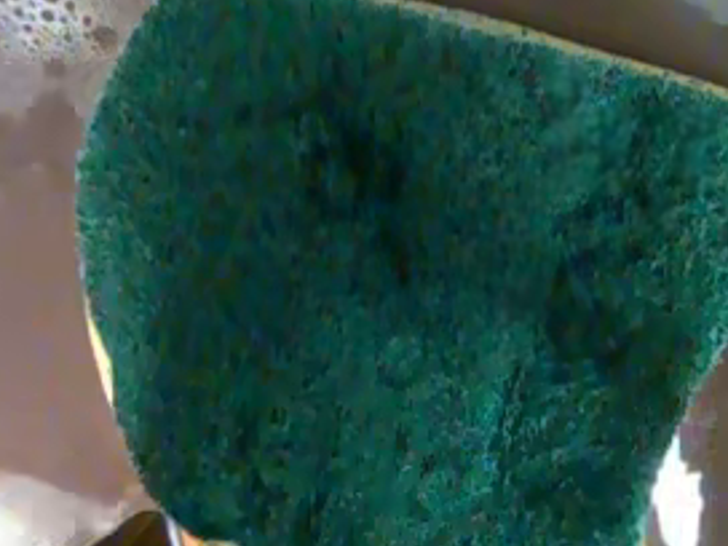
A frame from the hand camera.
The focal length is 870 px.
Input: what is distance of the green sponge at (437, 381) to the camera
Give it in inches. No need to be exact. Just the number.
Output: 4
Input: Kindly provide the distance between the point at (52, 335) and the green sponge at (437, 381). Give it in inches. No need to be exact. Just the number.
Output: 2
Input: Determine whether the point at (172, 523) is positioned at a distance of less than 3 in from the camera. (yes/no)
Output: No.
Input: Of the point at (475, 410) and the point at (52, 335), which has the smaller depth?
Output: point at (475, 410)
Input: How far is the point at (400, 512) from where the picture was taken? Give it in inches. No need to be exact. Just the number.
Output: 4
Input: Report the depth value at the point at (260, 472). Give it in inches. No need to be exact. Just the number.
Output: 4
